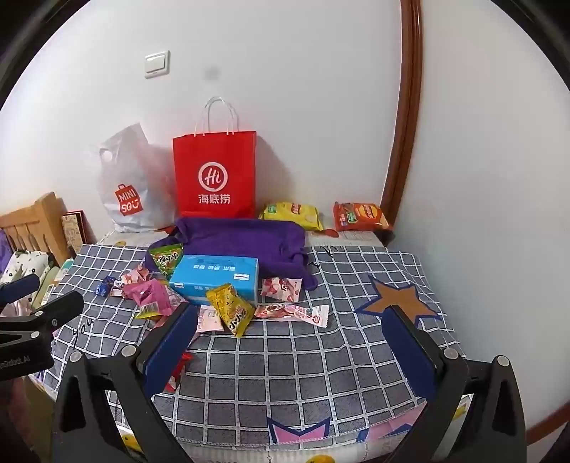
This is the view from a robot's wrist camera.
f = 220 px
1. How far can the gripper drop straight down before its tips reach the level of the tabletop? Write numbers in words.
Twenty centimetres.
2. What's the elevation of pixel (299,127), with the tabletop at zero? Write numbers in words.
Twenty-nine centimetres.
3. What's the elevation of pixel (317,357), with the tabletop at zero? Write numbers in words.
Zero centimetres.
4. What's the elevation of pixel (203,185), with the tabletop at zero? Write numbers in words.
Twelve centimetres.
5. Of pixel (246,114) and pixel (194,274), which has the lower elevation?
Pixel (194,274).
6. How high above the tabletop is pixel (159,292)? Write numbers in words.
Five centimetres.
